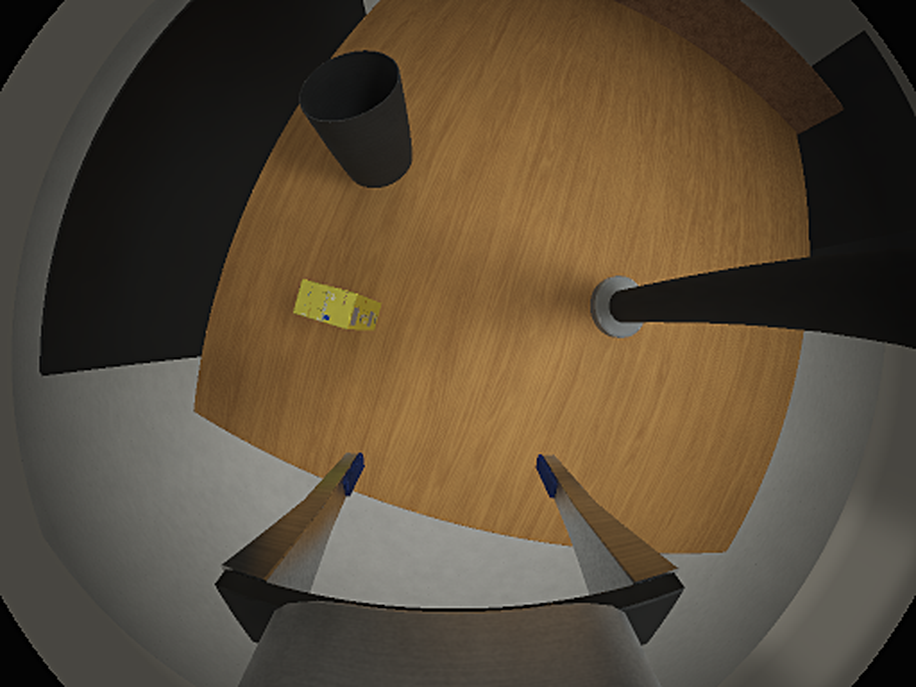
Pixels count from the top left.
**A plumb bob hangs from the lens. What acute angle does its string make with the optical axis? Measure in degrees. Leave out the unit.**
2

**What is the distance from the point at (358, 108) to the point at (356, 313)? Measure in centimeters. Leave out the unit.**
29.6

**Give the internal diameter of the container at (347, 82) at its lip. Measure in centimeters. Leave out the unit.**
10.8

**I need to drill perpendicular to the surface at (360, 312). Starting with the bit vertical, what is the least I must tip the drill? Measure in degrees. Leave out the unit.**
89

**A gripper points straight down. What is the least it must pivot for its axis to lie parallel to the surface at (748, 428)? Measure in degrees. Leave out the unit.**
90

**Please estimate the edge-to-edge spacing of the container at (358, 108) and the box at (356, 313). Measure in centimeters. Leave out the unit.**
15.6

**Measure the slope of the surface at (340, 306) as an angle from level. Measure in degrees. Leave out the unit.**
1

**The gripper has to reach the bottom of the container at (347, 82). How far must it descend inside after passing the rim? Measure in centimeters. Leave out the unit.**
17.1

